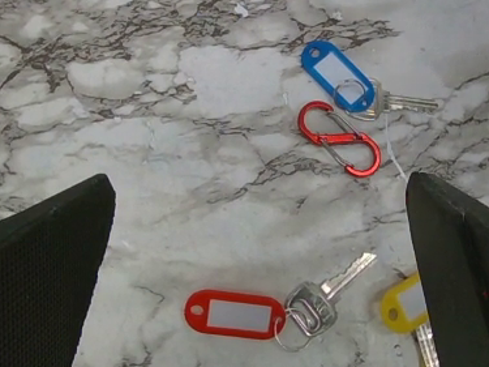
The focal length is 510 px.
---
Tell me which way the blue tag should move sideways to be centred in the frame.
Left
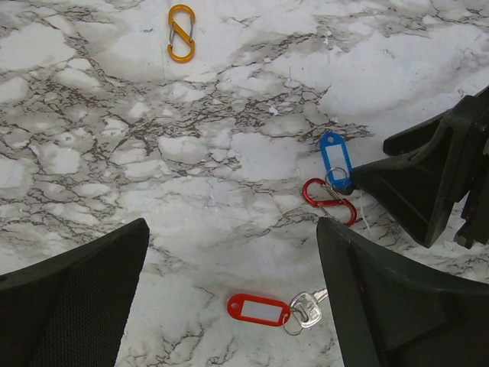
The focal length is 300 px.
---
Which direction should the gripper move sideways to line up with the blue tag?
Right
